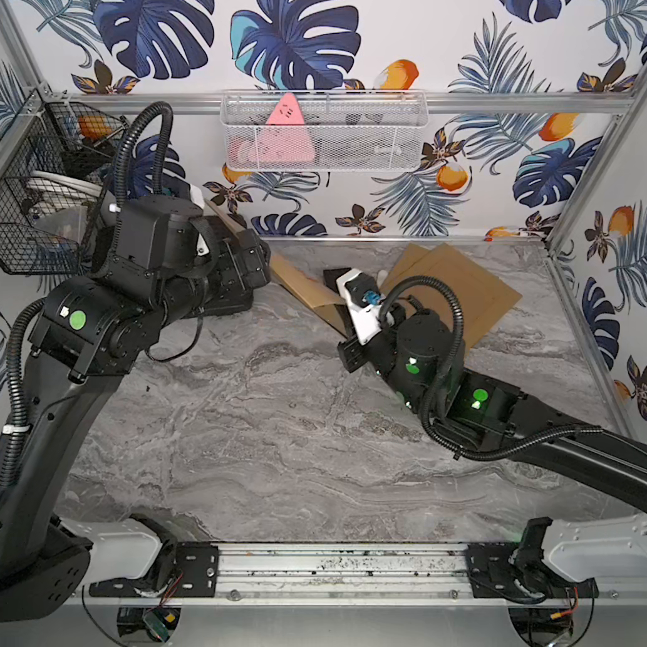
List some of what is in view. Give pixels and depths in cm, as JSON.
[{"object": "pink triangle item", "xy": [285, 137], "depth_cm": 92.7}, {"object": "black wire basket", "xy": [26, 207], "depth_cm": 85.8}, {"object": "aluminium base rail", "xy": [247, 571], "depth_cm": 77.4}]
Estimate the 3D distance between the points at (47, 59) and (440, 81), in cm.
76.8
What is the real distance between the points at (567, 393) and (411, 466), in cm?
37.3
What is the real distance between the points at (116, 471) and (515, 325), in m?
0.900
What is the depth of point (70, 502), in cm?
83.4
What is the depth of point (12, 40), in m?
0.841
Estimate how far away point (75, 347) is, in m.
0.372
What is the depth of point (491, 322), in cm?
107.5
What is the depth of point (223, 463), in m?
0.876
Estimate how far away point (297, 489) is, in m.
0.847
